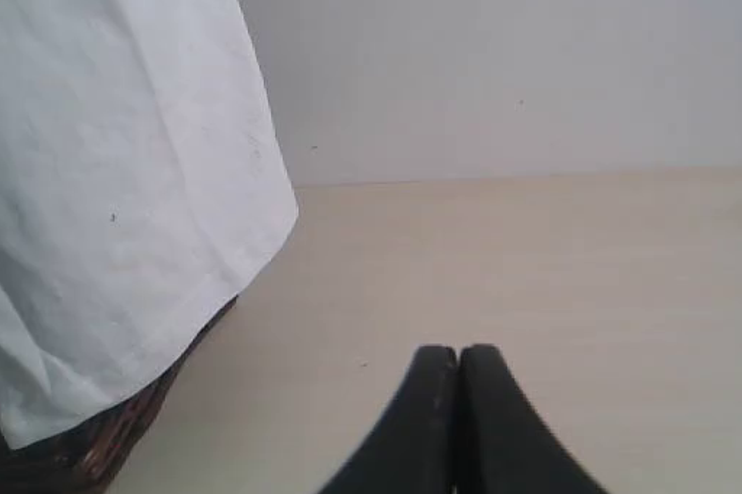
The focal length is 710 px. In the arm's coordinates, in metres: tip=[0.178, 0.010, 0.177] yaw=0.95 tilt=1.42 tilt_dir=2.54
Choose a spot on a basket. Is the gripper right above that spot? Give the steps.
Basket: pixel (42, 480)
Spot straight below the gripper: below the image
Offset right in the image: about -0.214 m
Offset up in the image: about 0.153 m
Image right, in the arm's axes = (cos(yaw), sin(yaw)) = (cos(0.95), sin(0.95)) = (0.582, 0.813)
Image up, in the arm's axes = (-sin(yaw), cos(yaw)) = (-0.813, 0.582)
Move = offset right * image right + offset up * image up = -0.214 * (0.582, 0.813) + 0.153 * (-0.813, 0.582) = (-0.249, -0.085) m
Target = tip + move = (0.178, 0.010) + (-0.249, -0.085) = (-0.071, -0.075) m
Distance to move = sqrt((-0.249)^2 + (-0.085)^2) = 0.263 m
Lined up (within 0.02 m)? 0.263 >= 0.02, so no
